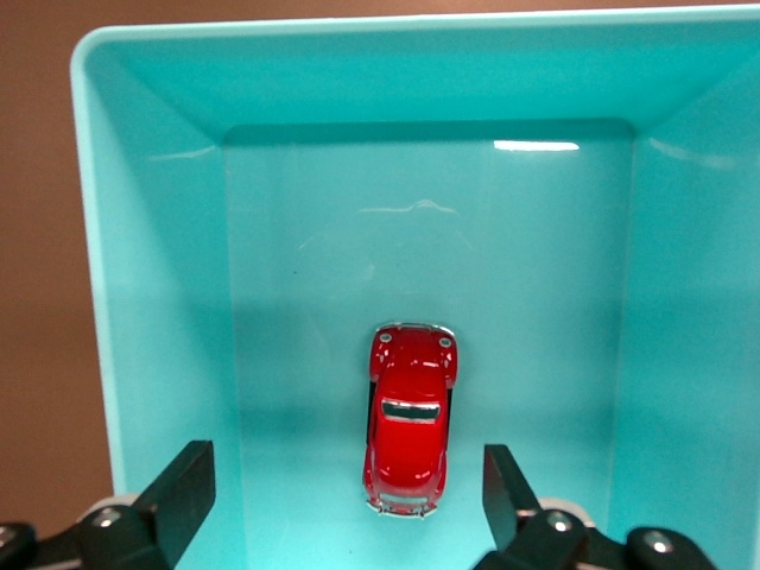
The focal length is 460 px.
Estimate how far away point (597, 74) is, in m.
0.196
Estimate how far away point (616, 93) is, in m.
0.216
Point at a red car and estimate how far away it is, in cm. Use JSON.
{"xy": [411, 417], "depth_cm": 22.5}
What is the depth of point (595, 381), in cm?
27.2
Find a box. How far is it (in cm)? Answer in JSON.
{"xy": [162, 310], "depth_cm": 21.0}
